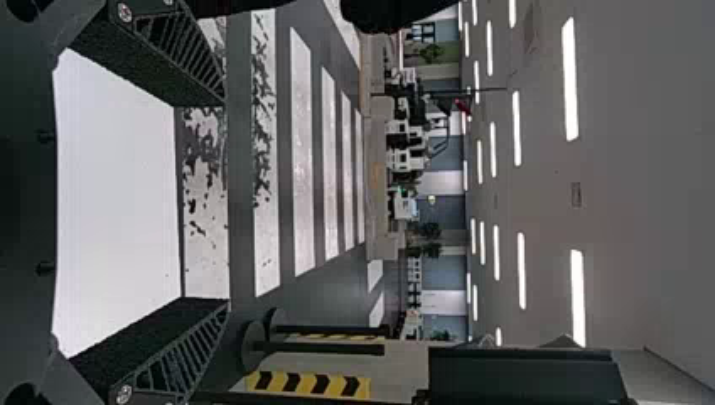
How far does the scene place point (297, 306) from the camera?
3.232 metres

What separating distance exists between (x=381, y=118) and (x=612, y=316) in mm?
4864

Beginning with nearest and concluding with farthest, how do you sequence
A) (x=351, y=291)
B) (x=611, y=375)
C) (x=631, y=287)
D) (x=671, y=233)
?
(x=611, y=375)
(x=671, y=233)
(x=631, y=287)
(x=351, y=291)

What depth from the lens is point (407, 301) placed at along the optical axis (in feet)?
43.875

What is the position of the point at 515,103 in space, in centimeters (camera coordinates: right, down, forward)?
(255.6, -163.7, 614.4)

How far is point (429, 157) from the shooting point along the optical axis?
35.007 feet

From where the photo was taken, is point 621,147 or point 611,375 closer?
point 611,375

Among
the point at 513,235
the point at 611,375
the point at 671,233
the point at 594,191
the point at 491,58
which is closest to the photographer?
the point at 611,375

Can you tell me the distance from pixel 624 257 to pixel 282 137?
2.886 m

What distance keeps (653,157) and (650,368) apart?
1371 mm

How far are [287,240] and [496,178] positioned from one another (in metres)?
6.150

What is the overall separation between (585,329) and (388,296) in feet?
20.359

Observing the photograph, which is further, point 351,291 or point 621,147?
point 351,291

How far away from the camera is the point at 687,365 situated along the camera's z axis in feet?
7.163

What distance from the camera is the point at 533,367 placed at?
56.23 inches

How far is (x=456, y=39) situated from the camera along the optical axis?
13533 millimetres

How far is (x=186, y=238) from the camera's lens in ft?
5.901

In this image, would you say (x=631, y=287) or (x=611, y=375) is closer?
(x=611, y=375)

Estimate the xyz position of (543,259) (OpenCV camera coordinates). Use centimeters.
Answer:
(241.4, 77.8, 487.8)

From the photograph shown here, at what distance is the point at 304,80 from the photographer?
3567mm

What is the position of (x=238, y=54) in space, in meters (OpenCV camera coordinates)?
(-0.802, -0.941, 2.346)

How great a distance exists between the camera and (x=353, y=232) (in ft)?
18.247

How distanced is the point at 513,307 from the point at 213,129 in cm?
633.4
